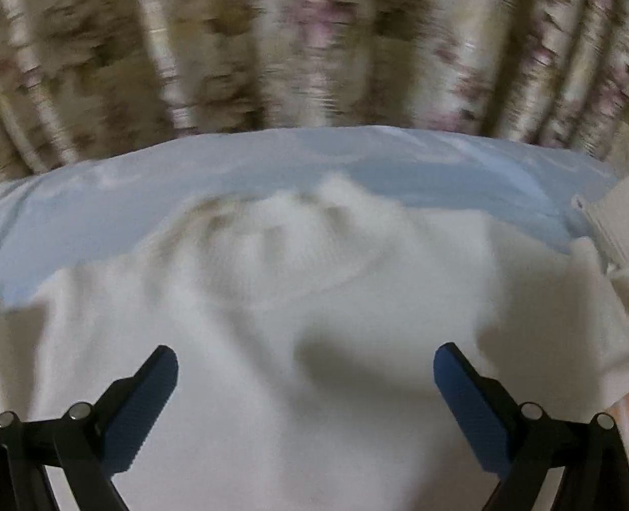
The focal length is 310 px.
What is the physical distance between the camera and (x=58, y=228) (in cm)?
21.5

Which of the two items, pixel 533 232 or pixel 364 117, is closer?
pixel 533 232

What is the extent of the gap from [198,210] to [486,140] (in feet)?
1.003

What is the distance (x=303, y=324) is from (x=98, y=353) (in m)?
0.133

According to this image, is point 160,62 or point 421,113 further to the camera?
point 421,113

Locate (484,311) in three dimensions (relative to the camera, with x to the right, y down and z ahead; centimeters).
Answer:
(11.1, 3.6, 17.8)

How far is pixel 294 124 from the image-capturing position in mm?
474

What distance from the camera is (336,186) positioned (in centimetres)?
22.6

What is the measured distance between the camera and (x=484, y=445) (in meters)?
0.066

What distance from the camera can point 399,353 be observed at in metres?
0.165

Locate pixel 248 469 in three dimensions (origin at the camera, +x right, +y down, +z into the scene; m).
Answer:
(-0.032, 0.107, 0.126)

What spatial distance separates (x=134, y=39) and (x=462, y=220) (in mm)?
546

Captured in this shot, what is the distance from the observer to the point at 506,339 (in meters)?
0.168

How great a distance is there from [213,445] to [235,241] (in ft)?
0.423

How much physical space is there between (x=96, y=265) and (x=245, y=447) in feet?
0.530

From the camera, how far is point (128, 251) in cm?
20.4

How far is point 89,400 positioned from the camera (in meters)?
0.136

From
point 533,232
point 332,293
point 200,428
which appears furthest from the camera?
point 533,232

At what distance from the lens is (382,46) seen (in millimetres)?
395

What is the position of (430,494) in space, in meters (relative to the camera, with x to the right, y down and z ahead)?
(0.062, 0.124, 0.118)

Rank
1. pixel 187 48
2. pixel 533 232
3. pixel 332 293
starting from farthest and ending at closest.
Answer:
pixel 187 48 > pixel 533 232 > pixel 332 293

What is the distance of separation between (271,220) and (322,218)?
0.118 ft

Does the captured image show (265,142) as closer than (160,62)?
Yes
